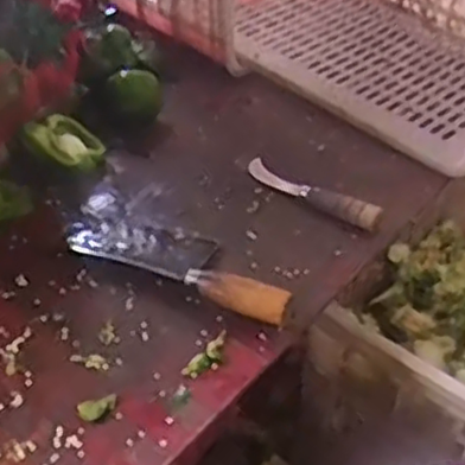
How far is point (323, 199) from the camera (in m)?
0.864
